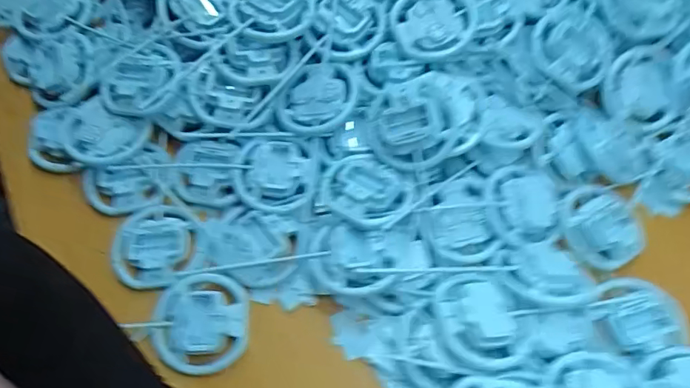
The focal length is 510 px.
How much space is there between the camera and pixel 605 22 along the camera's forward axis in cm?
64.7

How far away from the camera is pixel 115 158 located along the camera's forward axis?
2.035 feet

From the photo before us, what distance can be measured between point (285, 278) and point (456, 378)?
209mm

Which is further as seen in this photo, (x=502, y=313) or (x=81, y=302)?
(x=502, y=313)

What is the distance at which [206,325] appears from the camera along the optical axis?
0.533 m

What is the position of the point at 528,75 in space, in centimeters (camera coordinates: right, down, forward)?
(22.5, -14.5, 61.8)

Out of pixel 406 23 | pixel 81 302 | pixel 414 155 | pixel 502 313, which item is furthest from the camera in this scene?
pixel 406 23

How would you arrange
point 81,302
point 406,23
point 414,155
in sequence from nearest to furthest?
1. point 81,302
2. point 414,155
3. point 406,23

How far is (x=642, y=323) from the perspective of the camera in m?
0.539

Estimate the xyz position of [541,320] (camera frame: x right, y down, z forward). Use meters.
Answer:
(0.201, 0.129, 0.516)

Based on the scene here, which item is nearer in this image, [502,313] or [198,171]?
[502,313]

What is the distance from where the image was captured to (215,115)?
2.012 feet

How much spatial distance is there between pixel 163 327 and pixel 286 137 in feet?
0.838

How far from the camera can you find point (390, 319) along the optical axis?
0.550m

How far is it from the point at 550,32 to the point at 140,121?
0.517m

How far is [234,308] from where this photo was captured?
0.545m

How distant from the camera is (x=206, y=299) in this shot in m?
0.540

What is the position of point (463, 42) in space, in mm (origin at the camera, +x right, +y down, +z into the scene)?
(141, -180, 601)

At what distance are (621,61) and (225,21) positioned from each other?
50.5 cm

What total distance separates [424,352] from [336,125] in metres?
0.277

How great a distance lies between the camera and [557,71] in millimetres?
612

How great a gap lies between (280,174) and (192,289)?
0.161 m

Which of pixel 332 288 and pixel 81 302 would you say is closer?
pixel 81 302
